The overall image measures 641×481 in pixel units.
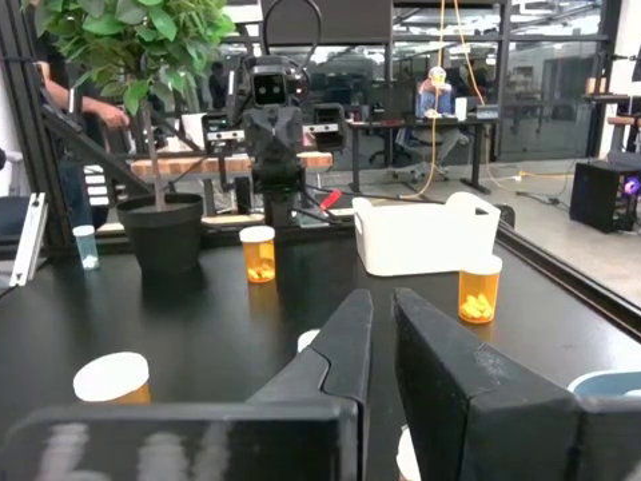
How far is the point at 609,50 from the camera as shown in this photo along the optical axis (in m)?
4.742

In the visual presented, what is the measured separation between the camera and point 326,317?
0.494 meters

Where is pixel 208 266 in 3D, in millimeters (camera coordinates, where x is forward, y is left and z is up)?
(666, 166, -39)

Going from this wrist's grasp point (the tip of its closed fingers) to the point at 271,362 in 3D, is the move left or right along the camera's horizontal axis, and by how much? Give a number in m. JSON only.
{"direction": "left", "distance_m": 0.063}

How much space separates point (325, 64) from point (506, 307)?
4500 mm

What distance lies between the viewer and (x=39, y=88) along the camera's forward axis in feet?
2.155

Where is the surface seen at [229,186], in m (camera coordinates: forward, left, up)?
(1.713, 0.351, 0.209)

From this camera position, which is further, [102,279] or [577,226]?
[577,226]

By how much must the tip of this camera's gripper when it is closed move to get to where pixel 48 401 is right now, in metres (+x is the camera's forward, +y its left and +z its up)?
(0.271, 0.246, -0.118)

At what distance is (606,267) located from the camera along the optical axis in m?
2.629

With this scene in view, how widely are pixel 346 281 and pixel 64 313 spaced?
34.6 cm

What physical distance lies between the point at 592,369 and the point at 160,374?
1.287 feet

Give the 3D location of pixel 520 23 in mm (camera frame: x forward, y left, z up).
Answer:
(4739, -2251, 2444)

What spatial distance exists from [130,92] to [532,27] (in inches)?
213.62

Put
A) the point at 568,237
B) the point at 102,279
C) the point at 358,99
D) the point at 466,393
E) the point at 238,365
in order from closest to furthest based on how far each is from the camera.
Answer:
1. the point at 466,393
2. the point at 238,365
3. the point at 102,279
4. the point at 568,237
5. the point at 358,99

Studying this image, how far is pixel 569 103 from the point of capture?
4936 millimetres

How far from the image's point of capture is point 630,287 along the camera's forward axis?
235.5 cm

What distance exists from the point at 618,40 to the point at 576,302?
18.197 feet

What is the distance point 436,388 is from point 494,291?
16.60 inches

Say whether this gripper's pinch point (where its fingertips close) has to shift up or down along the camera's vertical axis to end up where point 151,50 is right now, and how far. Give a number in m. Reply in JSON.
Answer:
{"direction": "up", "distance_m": 0.232}

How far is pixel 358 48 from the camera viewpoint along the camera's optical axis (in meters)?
4.519

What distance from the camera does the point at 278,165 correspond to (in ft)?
2.335

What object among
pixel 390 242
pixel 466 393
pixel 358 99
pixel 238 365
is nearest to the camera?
pixel 466 393

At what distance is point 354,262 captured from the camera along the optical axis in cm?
64.8

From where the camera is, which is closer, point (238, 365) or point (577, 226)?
point (238, 365)

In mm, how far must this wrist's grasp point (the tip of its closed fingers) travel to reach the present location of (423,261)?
493

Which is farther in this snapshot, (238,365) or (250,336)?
(250,336)
